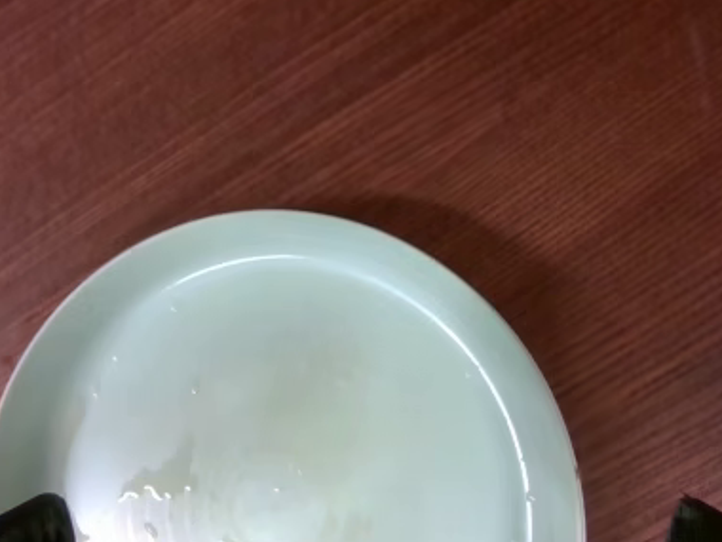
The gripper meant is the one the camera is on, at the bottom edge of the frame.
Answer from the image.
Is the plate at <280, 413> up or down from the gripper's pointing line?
Go down.
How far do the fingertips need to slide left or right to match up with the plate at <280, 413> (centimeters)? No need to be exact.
I'd say 3 cm left.
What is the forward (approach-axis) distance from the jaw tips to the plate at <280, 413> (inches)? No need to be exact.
The plate at <280, 413> is 4 in ahead.
